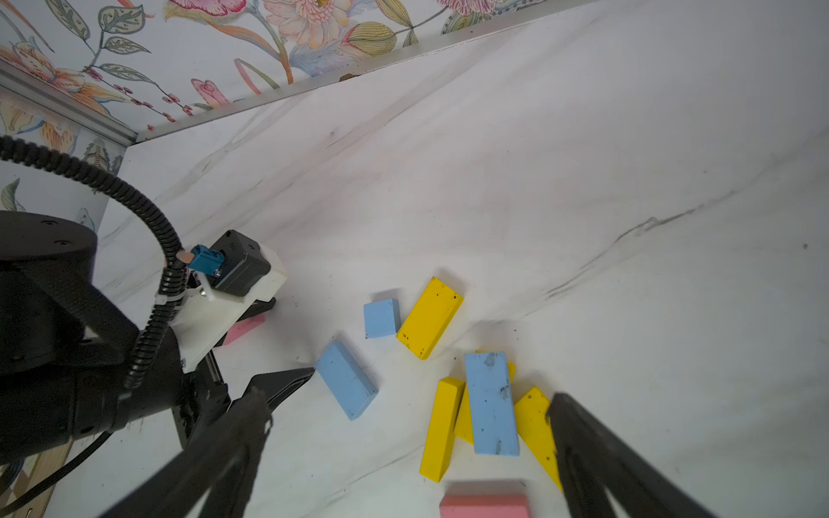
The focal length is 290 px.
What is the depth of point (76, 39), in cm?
42.5
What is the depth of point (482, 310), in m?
0.248
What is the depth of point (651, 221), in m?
0.220
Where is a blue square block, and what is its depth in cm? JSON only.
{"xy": [381, 314], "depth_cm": 26.5}
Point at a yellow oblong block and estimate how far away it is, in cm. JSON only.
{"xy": [531, 407], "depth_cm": 20.3}
